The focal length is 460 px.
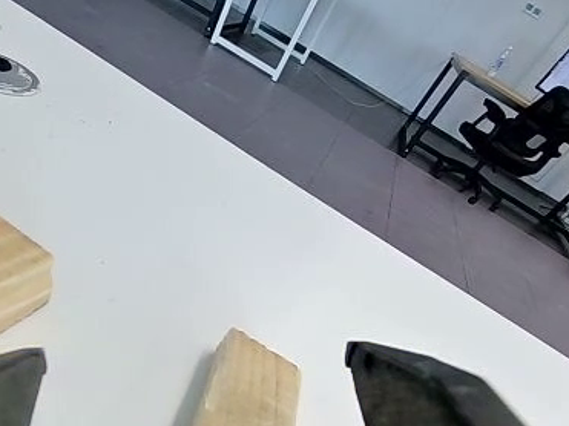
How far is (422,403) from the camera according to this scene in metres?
0.073

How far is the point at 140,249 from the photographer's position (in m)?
0.234

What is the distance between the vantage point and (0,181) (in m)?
0.223

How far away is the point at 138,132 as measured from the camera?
328mm

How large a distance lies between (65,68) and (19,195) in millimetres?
168

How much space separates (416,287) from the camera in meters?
0.353

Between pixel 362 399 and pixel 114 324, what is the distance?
0.127 metres

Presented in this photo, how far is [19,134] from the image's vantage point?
0.261 meters

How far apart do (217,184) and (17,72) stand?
0.501 feet

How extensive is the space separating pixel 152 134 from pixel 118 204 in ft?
0.315

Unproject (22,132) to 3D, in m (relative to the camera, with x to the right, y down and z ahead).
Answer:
(-0.151, -0.047, 0.264)

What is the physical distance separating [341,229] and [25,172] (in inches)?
8.92

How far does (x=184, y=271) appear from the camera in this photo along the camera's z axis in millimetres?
236

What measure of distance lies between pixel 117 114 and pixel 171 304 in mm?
179

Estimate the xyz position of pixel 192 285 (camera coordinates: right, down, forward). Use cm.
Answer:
(-4.6, 3.6, 23.1)

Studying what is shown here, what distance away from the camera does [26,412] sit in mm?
80

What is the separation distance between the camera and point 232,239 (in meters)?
0.282

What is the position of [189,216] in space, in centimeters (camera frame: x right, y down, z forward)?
(-5.7, 0.2, 27.9)
